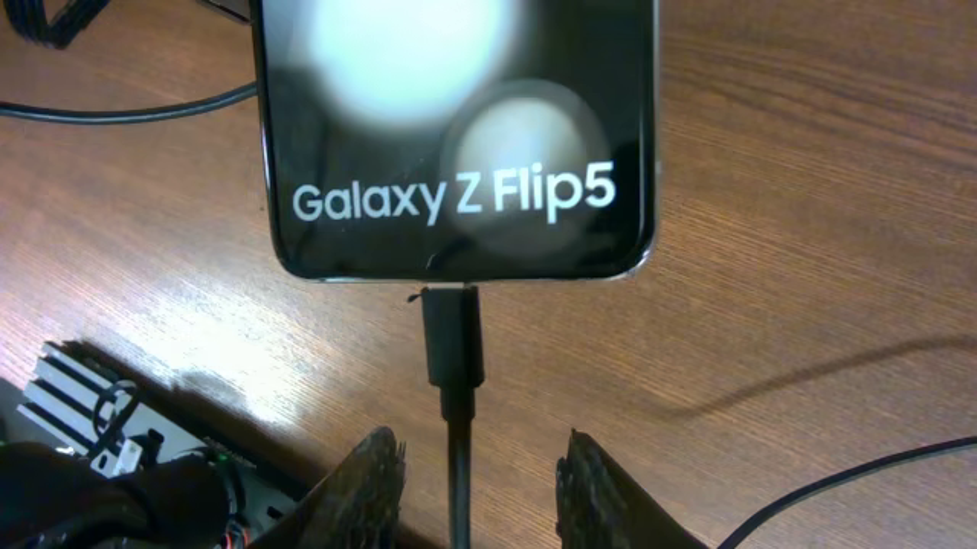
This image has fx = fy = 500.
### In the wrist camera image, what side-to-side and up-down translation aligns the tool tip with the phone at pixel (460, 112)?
To point right at the phone at pixel (460, 112), I need to shift 0.4 centimeters left and 6.2 centimeters up.

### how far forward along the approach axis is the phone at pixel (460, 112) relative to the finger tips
Measured along the approach axis, the fingertips are short of the phone at pixel (460, 112) by 1.1 centimeters.

